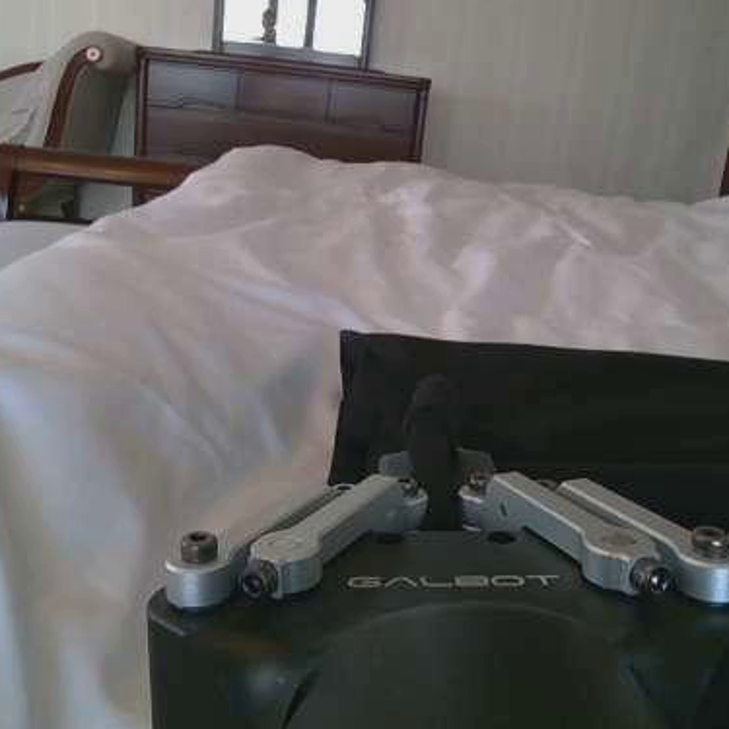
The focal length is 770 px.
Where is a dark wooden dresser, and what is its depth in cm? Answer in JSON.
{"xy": [205, 104], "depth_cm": 304.0}
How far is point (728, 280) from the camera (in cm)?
74.8
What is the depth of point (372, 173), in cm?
138.0
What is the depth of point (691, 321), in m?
0.55
